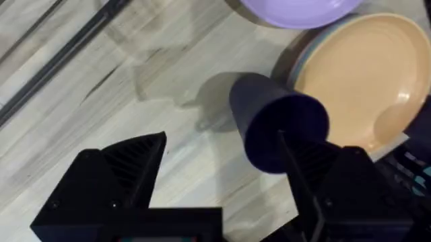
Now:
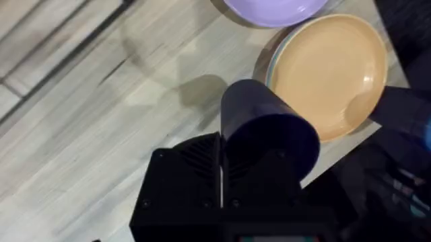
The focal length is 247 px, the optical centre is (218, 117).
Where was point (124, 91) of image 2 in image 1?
[115, 104]
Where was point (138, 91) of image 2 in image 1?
[133, 104]
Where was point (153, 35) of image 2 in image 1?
[149, 38]
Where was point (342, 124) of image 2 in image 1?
[370, 140]
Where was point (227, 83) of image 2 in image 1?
hidden
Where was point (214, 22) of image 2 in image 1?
[224, 20]
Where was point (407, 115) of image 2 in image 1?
out of view
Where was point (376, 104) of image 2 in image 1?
[412, 118]
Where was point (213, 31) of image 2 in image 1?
[223, 31]
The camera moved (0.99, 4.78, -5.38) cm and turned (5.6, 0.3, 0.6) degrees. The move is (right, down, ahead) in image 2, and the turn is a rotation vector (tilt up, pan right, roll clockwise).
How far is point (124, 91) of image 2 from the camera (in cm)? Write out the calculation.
In image 1: (115, 104)
Lens distortion: small
Corrected for the turn = (115, 104) rotated by (-5.6, -0.3, -0.6) degrees = (113, 129)
Disparity in y = 129 - 91 = 38 px
Pixels from centre = 129 - 117 = 12 px
Depth = (focal length * move down - pixels from centre * move ahead) / disparity = (247 * 4.78 - 12 * (-5.38)) / 38 = (1180.66 - (-64.56)) / 38 = 1245.22 / 38 = 32.8 cm
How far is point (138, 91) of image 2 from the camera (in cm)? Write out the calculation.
In image 1: (133, 104)
Lens distortion: small
Corrected for the turn = (133, 104) rotated by (-5.6, -0.3, -0.6) degrees = (132, 129)
Disparity in y = 129 - 91 = 38 px
Pixels from centre = 129 - 117 = 12 px
Depth = (focal length * move down - pixels from centre * move ahead) / disparity = (247 * 4.78 - 12 * (-5.38)) / 38 = (1180.66 - (-64.56)) / 38 = 1245.22 / 38 = 32.8 cm
